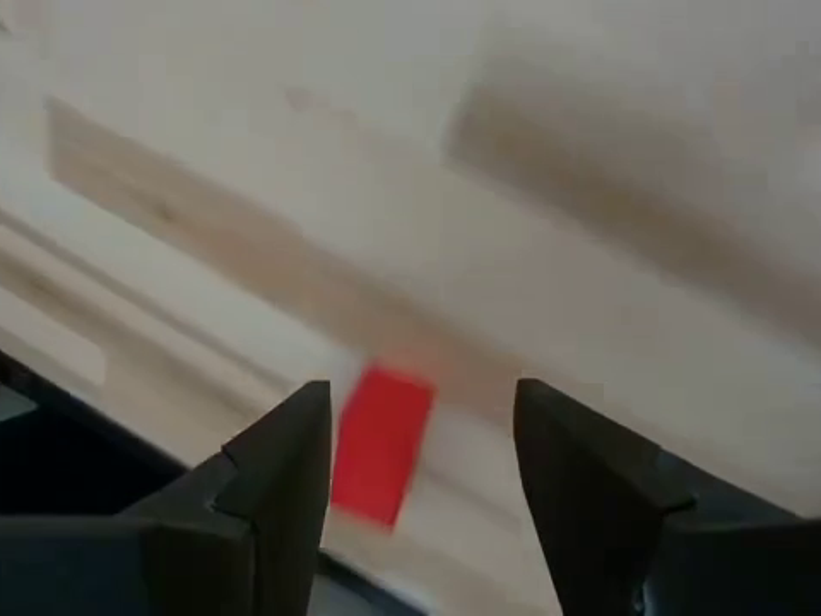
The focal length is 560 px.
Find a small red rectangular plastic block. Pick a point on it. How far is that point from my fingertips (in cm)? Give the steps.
Where the fingertips would meet: at (418, 406), depth ≈ 10.9 cm
Small red rectangular plastic block: at (385, 411), depth ≈ 21.2 cm
Forward = object depth - fingertip depth = 21.2 - 10.9 = 10.3 cm
Right of the fingertips ≈ -0.2 cm
Down from the fingertips ≈ 2.0 cm
Straight-line distance = √(forward² + right² + down²) = √(10.3² + (-0.2)² + 2.0²) = 10.5 cm
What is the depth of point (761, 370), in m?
0.170
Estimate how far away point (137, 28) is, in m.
0.190
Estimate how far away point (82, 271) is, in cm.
26.9
